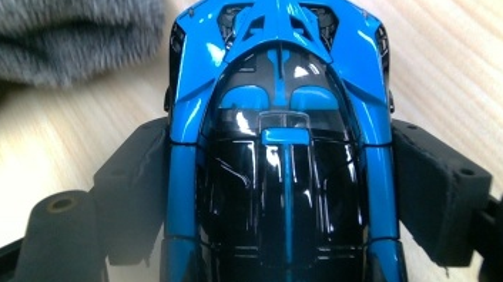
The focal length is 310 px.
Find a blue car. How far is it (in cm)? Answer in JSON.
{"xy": [282, 222], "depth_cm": 6.8}
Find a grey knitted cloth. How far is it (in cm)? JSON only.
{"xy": [56, 9], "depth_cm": 11.4}
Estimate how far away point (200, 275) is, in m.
0.068
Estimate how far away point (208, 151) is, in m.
0.075
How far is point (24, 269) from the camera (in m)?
0.045
